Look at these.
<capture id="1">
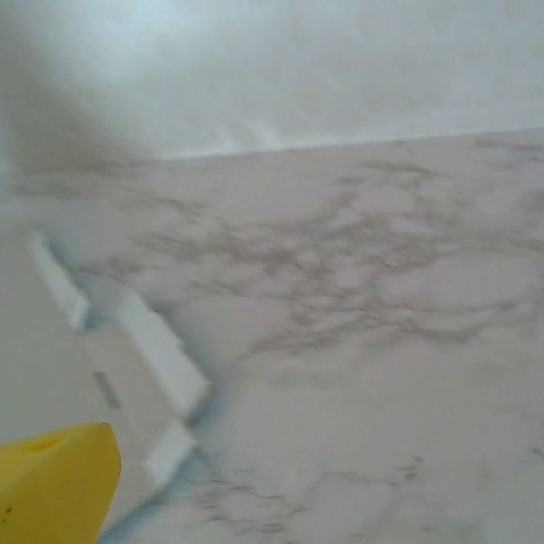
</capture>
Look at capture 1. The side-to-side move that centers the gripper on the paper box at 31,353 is 236 millimetres left.
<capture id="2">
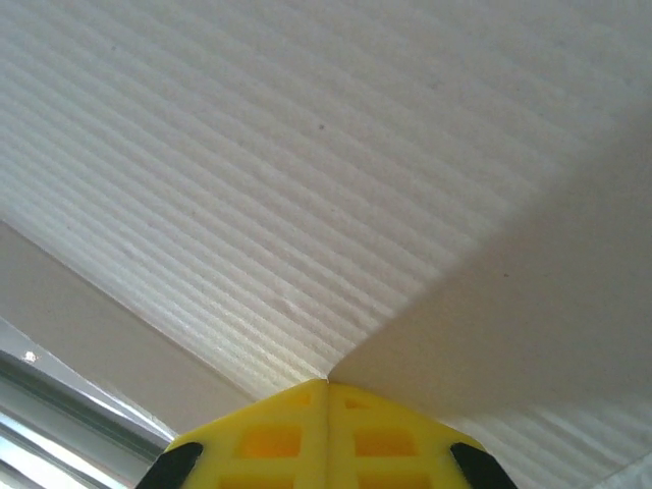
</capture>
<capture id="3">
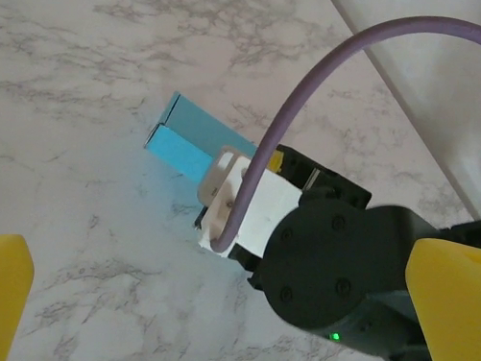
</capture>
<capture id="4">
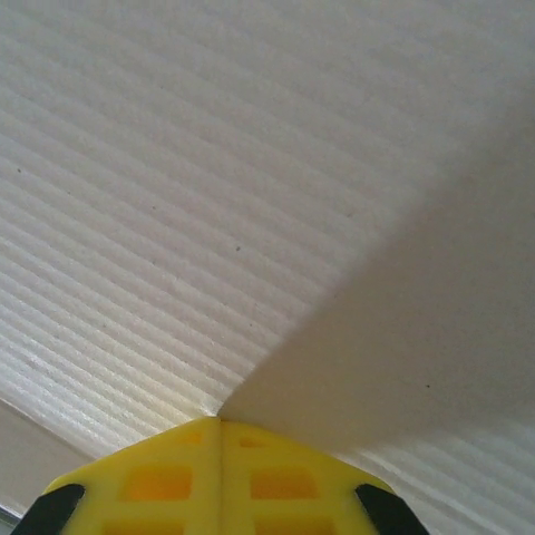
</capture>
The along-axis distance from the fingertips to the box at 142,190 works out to 7 millimetres.
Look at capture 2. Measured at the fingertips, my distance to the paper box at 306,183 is 53 millimetres.
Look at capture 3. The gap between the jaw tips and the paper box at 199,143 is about 314 millimetres.
